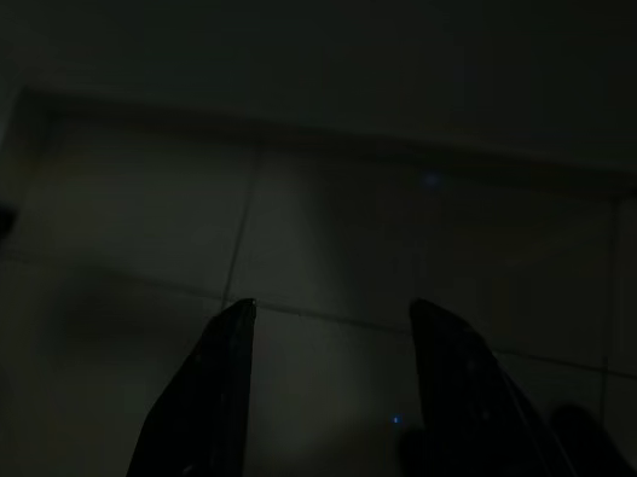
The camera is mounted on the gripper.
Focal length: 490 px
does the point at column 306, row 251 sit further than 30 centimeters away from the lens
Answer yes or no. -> Yes.
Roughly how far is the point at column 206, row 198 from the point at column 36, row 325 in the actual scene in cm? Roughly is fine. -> They're about 32 centimeters apart.
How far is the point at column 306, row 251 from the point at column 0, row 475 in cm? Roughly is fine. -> roughly 58 centimeters
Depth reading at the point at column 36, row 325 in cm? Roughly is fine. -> I'd estimate 71 centimeters.
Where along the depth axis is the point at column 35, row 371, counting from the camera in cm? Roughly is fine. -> Close to 71 centimeters.
